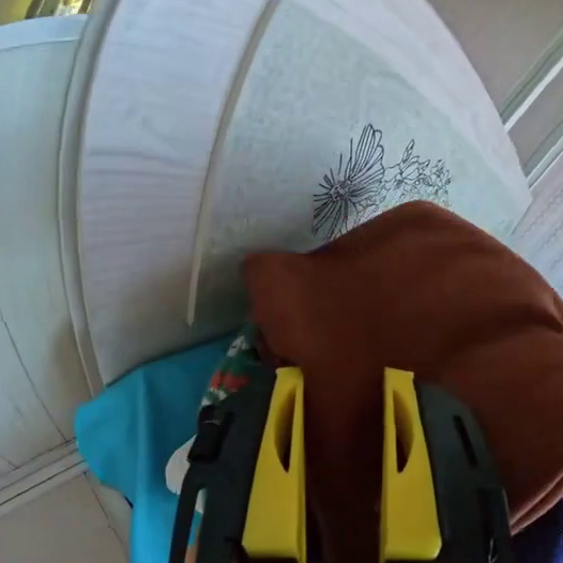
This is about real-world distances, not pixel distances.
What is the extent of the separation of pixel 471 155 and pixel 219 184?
0.561 metres

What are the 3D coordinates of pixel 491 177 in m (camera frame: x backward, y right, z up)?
(-0.707, 0.561, 0.336)

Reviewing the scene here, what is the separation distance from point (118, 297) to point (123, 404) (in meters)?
0.125

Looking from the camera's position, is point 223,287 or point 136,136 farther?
point 223,287

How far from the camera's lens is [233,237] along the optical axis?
0.327 m

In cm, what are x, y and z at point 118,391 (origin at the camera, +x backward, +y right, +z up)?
(-31.0, -19.3, -11.1)

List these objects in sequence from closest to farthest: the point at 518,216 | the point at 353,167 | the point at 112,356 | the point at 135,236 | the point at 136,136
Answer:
the point at 136,136 → the point at 135,236 → the point at 112,356 → the point at 353,167 → the point at 518,216

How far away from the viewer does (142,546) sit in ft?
0.738

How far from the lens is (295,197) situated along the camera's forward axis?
0.350 meters

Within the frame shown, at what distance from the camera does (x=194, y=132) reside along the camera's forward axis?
22.4 cm

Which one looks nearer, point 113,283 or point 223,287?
point 113,283

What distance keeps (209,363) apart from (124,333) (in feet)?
0.347

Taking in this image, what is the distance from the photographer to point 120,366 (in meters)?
0.319

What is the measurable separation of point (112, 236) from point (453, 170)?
601 mm

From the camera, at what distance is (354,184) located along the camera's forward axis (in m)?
0.401

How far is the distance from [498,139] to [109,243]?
0.781 meters

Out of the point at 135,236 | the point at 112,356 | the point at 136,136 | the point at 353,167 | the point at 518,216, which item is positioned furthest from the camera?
the point at 518,216

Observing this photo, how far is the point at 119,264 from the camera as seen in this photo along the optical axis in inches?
10.09

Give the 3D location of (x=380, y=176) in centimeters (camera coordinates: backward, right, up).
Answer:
(-42.3, 13.6, 16.0)

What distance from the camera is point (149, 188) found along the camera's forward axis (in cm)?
23.2

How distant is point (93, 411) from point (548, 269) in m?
2.157

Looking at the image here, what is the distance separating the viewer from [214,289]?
0.354 m

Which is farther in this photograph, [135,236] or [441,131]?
[441,131]
